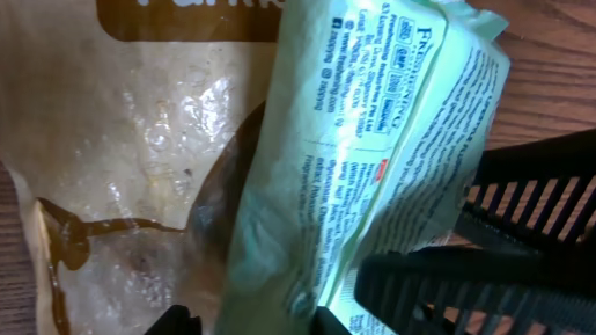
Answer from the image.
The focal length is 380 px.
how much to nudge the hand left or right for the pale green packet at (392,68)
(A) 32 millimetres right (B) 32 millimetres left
(A)
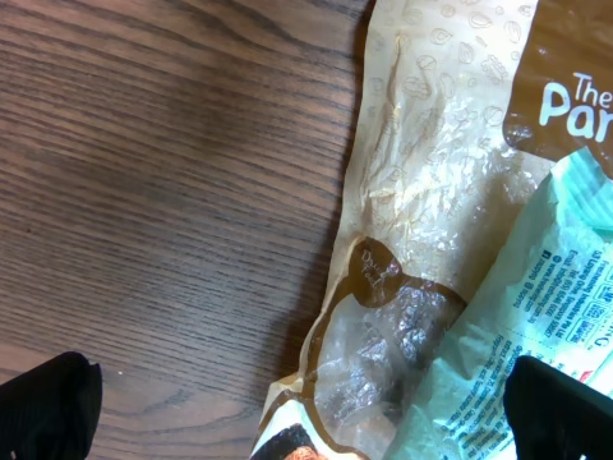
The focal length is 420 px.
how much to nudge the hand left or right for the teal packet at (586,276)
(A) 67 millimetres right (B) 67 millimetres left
(A)
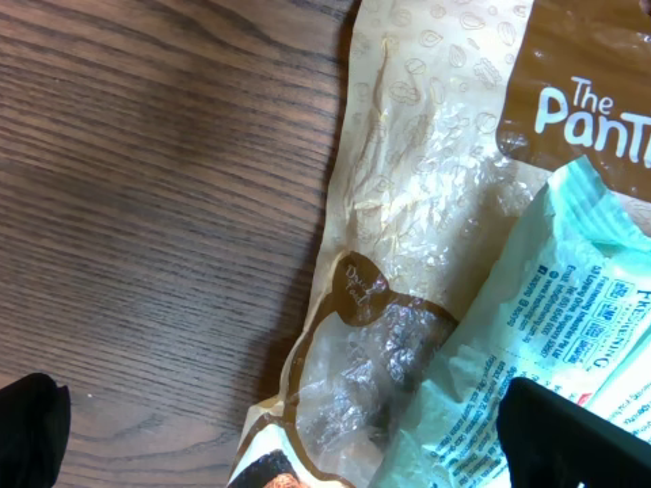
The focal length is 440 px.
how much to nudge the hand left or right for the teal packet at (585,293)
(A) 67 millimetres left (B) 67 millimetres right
(B)
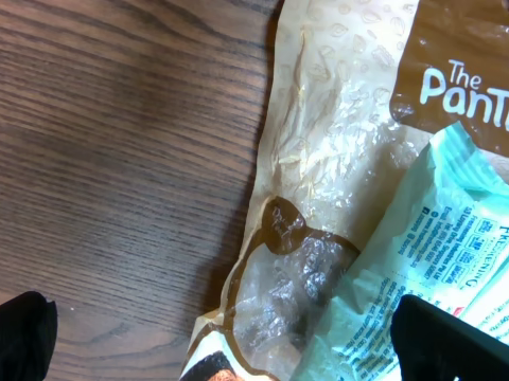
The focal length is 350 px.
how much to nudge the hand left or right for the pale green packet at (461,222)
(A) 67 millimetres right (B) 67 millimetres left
(A)
